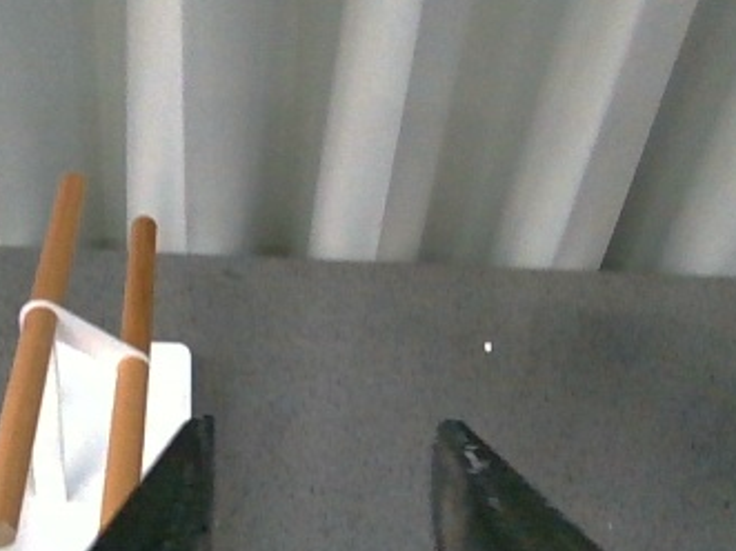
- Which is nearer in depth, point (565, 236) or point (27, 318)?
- Looking at point (565, 236) and point (27, 318), the camera sits closer to point (27, 318).
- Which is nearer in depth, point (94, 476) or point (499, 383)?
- Looking at point (94, 476) and point (499, 383), the camera sits closer to point (94, 476).
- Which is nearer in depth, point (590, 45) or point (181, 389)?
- Looking at point (590, 45) and point (181, 389), the camera sits closer to point (181, 389).
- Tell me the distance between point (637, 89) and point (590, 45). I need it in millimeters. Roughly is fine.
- The distance of point (637, 89) from point (590, 45) is about 47 mm.
